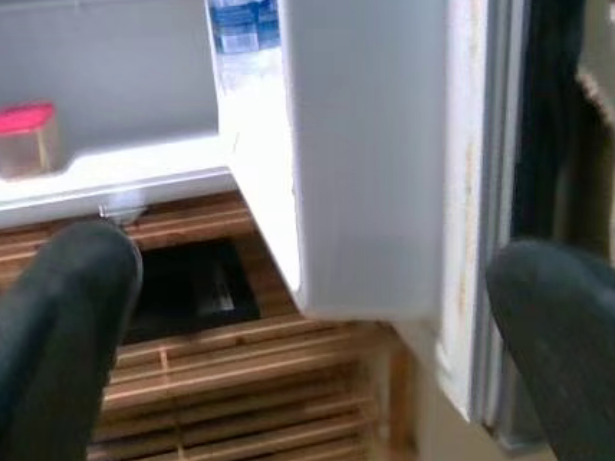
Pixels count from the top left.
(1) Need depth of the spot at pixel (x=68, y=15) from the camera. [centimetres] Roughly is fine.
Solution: The z-distance from the camera to the spot at pixel (x=68, y=15) is 63 cm.
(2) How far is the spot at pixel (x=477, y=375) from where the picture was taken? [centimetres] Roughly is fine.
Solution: The depth of the spot at pixel (x=477, y=375) is 26 cm.
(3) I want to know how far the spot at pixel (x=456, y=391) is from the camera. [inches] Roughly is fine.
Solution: The range from the camera to the spot at pixel (x=456, y=391) is 11 in.
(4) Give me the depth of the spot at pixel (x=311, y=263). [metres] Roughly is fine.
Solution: The spot at pixel (x=311, y=263) appears at a camera distance of 0.27 m.
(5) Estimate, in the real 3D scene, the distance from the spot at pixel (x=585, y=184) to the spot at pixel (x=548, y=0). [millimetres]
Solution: As the crow flies, the spot at pixel (x=585, y=184) to the spot at pixel (x=548, y=0) is 66 mm.
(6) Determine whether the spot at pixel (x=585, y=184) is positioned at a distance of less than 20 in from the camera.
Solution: Yes.
